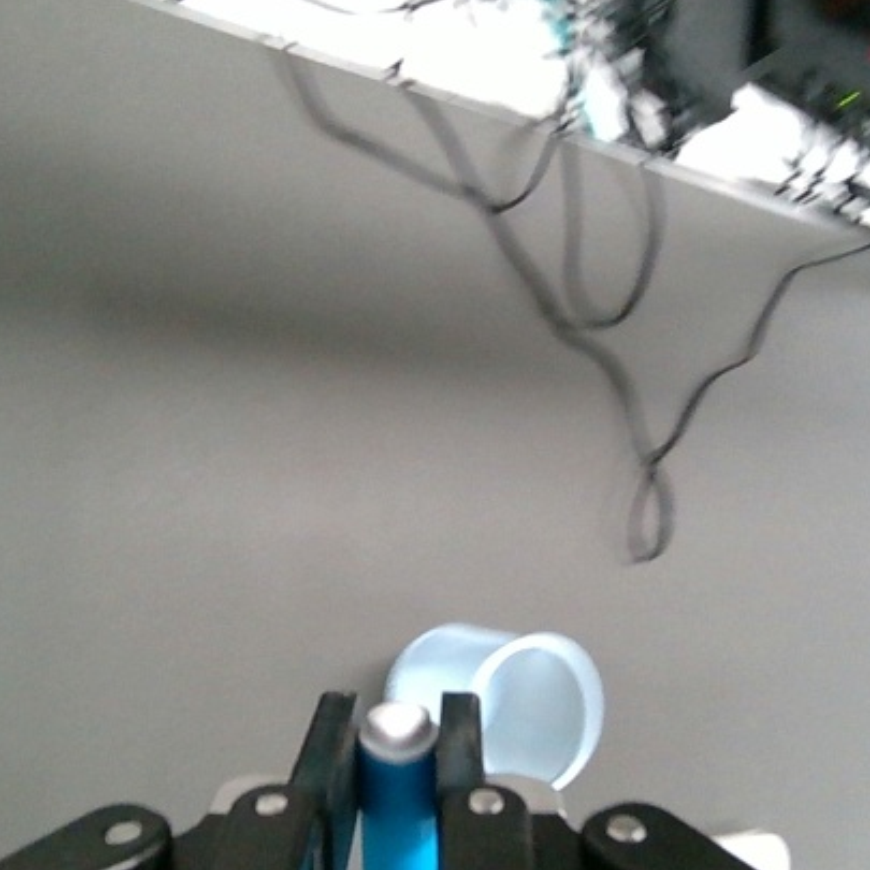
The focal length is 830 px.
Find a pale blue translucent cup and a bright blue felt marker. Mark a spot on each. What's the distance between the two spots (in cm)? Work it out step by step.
Pale blue translucent cup: pixel (505, 705), depth ≈ 54.7 cm
Bright blue felt marker: pixel (398, 823), depth ≈ 14.9 cm
Gap in the image plane ≈ 11.0 cm
Depth gap = 54.7 − 14.9 = 39.8 cm
Straight-line distance = √(gap in the image plane² + depth gap²) = √(11.0² + 39.8²) = 41.3 cm
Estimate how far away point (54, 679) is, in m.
0.436
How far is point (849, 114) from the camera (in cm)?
76.8
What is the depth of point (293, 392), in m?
0.512
